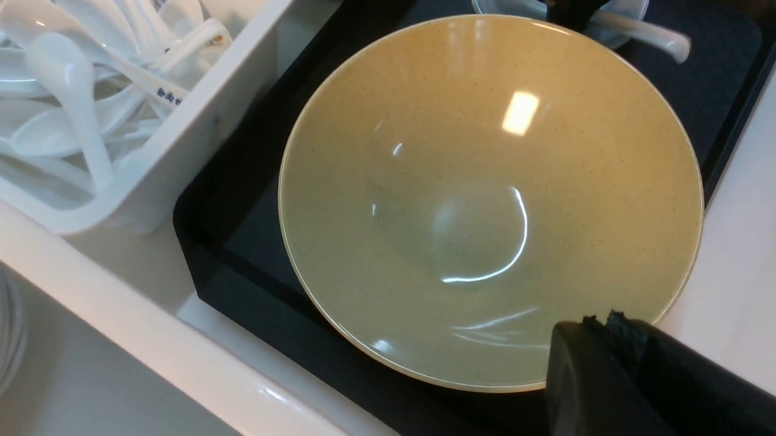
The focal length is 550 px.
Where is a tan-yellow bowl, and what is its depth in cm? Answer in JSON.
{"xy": [484, 194], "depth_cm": 37.0}
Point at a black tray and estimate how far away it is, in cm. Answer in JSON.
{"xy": [243, 200], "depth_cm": 39.2}
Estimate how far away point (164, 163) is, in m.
0.313
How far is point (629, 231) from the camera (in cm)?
30.6
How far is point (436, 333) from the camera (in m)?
0.301
